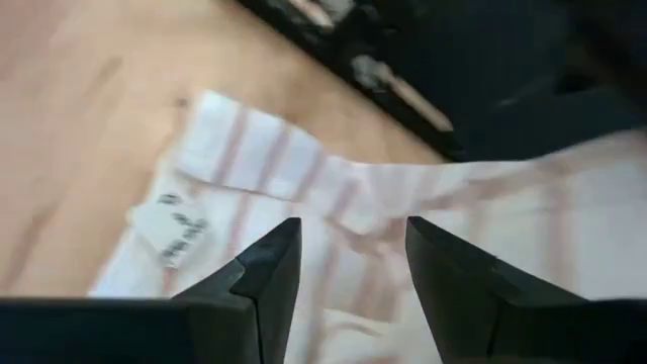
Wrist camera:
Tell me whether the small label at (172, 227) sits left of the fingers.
Yes
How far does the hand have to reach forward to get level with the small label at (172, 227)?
7.5 centimetres
